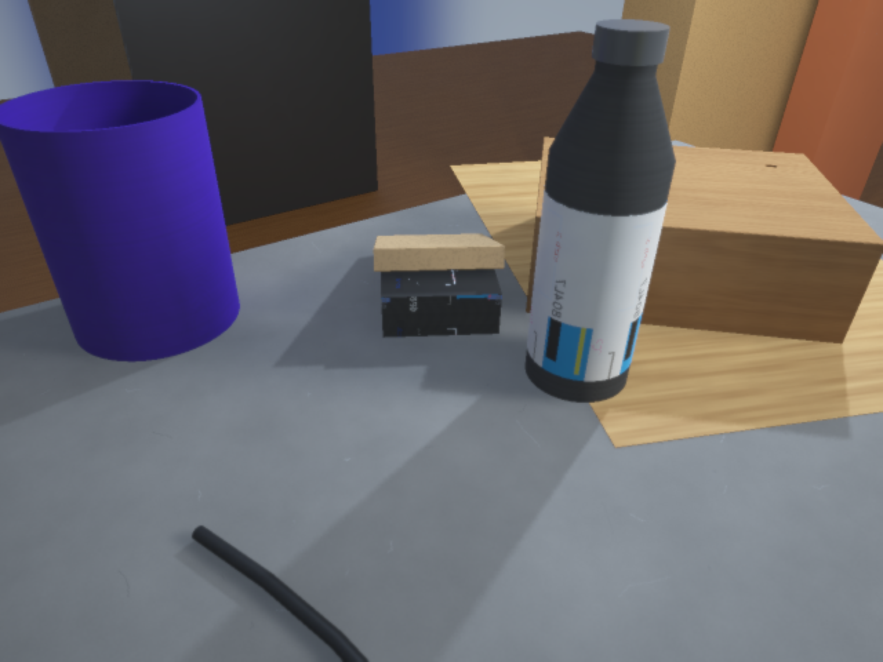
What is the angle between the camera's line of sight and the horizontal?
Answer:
34°
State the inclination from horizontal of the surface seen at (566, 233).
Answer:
90°
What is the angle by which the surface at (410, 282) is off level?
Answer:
0°
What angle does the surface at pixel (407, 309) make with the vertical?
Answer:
0°
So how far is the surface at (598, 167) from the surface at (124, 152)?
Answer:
22.2 centimetres
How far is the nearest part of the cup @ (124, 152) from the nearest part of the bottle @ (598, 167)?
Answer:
18.3 centimetres
